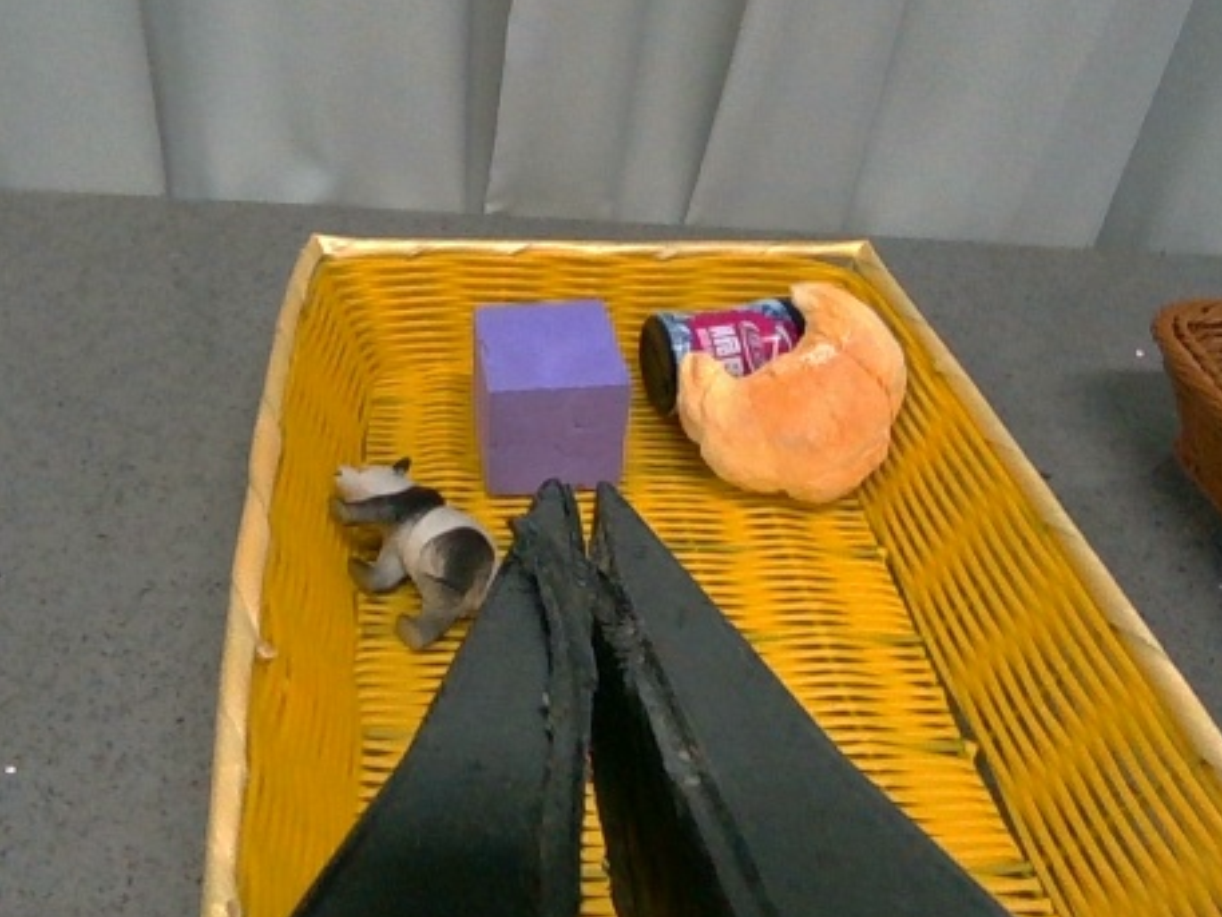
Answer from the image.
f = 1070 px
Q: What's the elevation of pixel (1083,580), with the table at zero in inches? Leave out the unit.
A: 2.6
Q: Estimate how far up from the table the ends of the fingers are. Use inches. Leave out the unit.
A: 10.1
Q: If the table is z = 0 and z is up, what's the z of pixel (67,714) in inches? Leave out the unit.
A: 0.0
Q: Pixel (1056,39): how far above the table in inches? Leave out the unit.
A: 5.2
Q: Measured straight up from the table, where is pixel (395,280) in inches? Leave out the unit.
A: 1.8
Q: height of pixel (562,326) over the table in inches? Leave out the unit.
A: 2.8
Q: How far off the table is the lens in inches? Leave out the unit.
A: 13.0
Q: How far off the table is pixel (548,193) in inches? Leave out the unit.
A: 0.8
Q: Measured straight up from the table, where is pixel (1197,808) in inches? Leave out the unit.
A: 2.3
